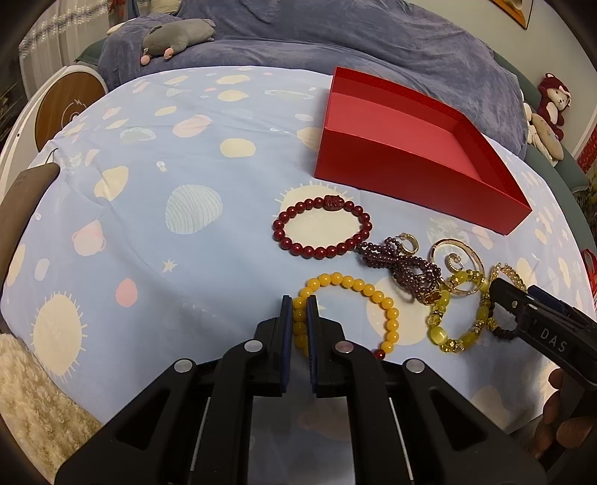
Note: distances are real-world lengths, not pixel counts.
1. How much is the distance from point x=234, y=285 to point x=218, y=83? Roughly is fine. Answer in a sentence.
I'd say 37 cm.
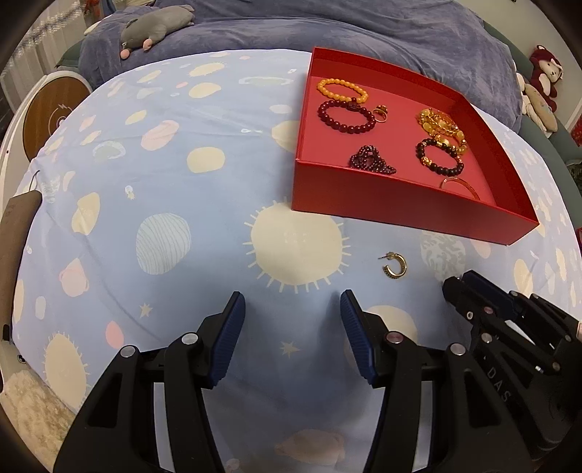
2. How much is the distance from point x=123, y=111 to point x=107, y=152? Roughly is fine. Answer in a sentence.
I'd say 10 cm.
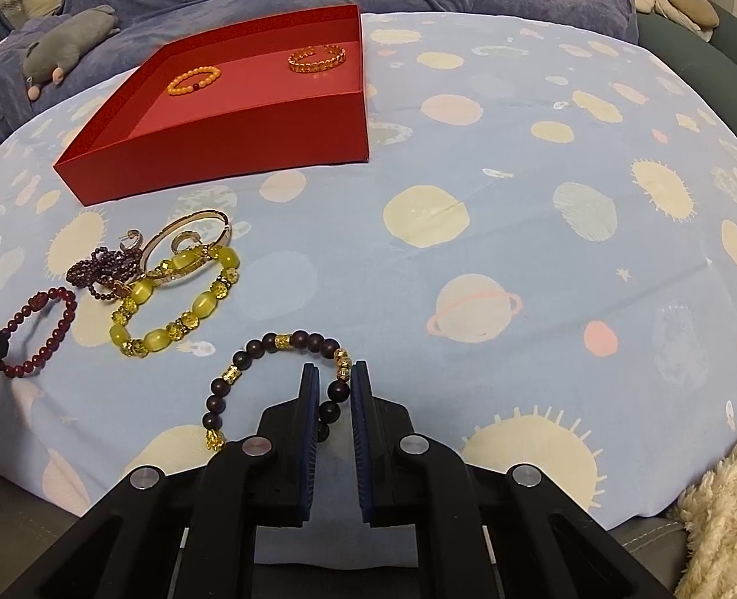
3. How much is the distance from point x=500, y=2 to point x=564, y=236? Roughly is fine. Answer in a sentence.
I'd say 91 cm.
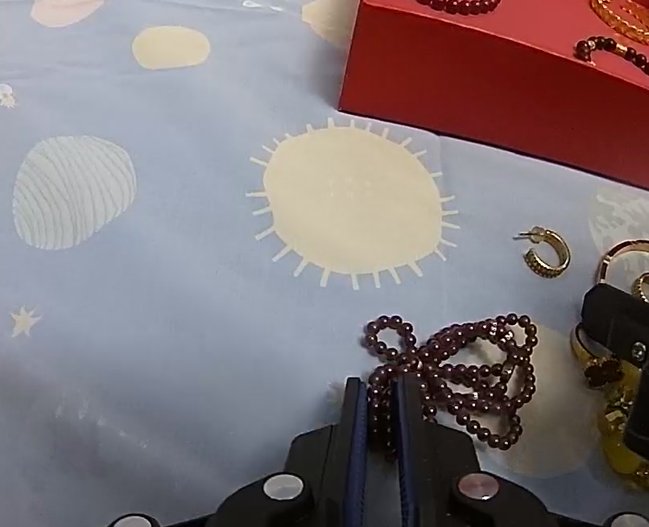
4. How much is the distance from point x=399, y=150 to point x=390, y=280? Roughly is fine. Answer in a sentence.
I'd say 5 cm.
